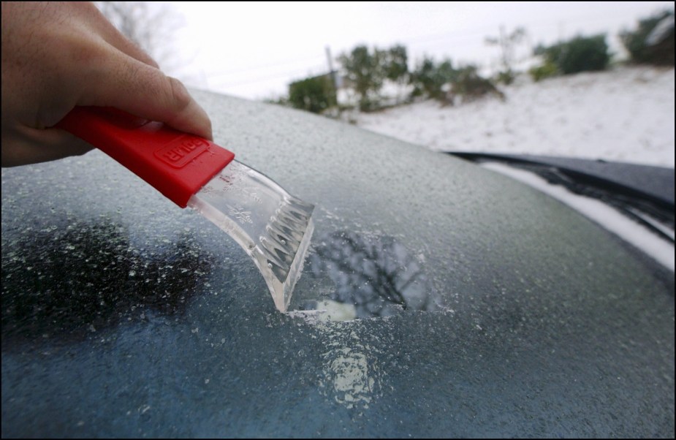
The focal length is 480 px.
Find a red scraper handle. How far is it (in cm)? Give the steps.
Pixel: (150, 149)
Endpoints: (66, 115), (213, 175)
Size in the image = √((213 - 66)² + (175 - 115)²) = 159 px
True size ≈ 10.2 cm
Depth = focal length × true size / size in the image = 480 × 10.2 / 159 = 30.8 cm
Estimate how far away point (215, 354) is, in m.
0.27
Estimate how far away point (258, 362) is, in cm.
27.1
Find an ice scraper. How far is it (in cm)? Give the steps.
Pixel: (207, 188)
Endpoints: (78, 107), (304, 253)
Size in the image = √((304 - 78)² + (253 - 107)²) = 269 px
True size ≈ 17.7 cm
Depth = focal length × true size / size in the image = 480 × 17.7 / 269 = 31.6 cm
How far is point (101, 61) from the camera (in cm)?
28.5
